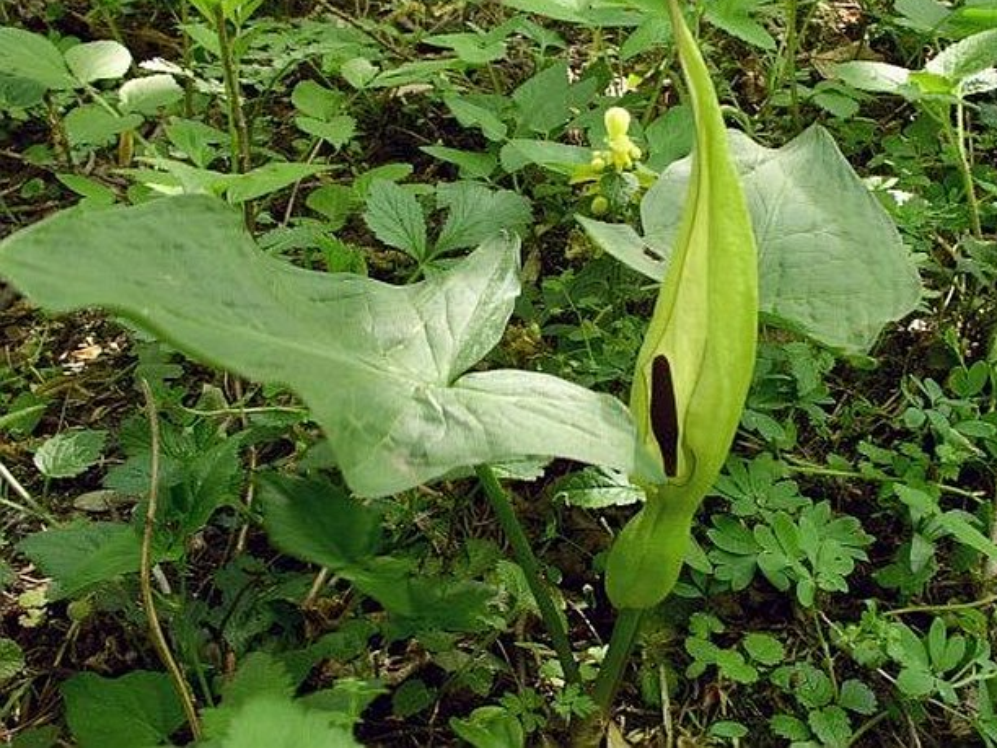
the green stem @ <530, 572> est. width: 0.2 in.
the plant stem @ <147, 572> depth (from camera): 22.8 in.
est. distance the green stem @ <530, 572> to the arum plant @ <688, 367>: 4.0 in.
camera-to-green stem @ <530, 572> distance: 24.1 in.
